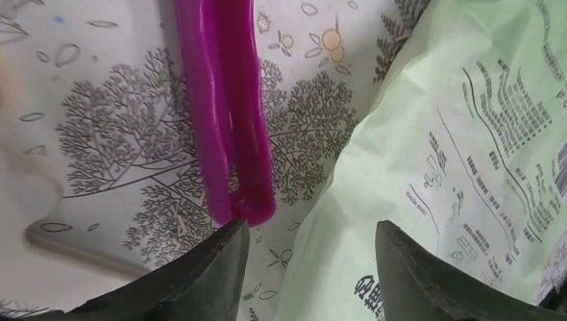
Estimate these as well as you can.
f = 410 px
deeper object, the surface at <21, 244> vs the surface at <452, 23> - the surface at <452, 23>
the surface at <449, 24> z-depth - 8 inches
the surface at <64, 146> distance to camera - 6 inches
the surface at <119, 314>/the surface at <294, 187> closer to camera - the surface at <119, 314>
the surface at <449, 24> distance from the surface at <294, 187> - 4 inches
